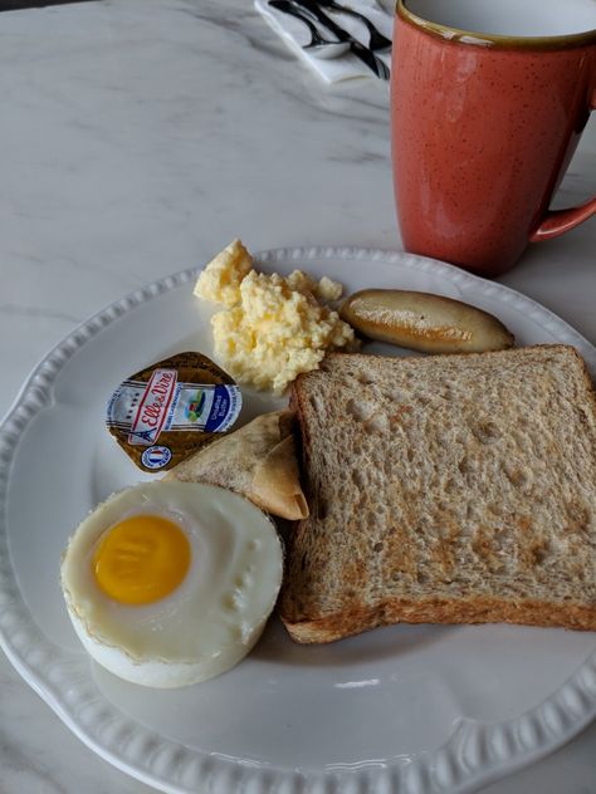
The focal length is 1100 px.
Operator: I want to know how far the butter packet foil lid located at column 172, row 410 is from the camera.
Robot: 0.429 m
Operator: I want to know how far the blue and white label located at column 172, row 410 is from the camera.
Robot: 0.429 m
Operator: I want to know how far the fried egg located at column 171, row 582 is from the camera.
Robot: 0.352 m
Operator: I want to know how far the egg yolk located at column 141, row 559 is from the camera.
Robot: 0.355 m
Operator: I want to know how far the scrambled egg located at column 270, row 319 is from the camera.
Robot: 0.440 m
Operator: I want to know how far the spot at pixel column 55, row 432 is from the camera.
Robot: 0.417 m
